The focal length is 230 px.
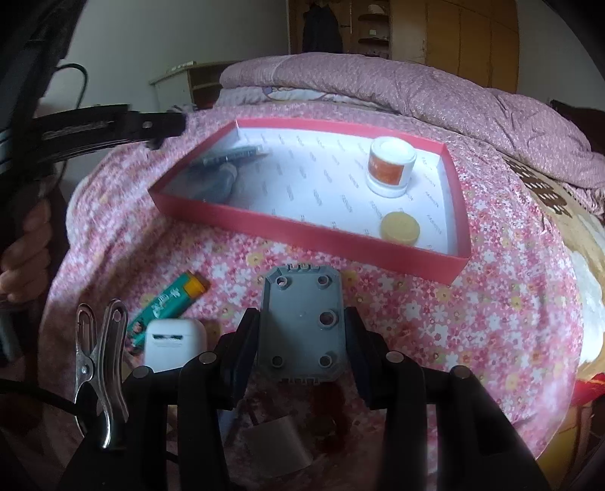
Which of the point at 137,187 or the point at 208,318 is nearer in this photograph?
the point at 208,318

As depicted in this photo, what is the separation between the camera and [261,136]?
29.2 centimetres

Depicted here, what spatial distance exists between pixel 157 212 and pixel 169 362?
0.586ft

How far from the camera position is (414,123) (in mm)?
435

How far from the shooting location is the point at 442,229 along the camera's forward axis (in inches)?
6.84

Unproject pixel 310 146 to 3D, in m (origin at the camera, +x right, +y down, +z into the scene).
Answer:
(0.009, -0.133, 0.268)

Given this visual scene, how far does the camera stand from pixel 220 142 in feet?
0.891

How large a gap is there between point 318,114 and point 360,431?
50.4cm

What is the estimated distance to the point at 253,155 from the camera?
265mm

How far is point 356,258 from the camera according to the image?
159mm

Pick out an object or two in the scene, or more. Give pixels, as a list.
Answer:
- floral bedspread [511,321]

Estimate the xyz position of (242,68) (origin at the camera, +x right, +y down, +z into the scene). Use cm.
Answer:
(-24.7, -75.9, 70.8)

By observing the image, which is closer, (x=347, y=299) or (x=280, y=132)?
(x=347, y=299)

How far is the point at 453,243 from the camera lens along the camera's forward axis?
0.153m

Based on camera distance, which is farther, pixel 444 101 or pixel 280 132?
pixel 444 101

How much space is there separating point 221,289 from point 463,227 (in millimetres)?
182

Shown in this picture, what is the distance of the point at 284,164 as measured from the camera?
0.243 m

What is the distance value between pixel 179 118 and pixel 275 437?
20.4cm
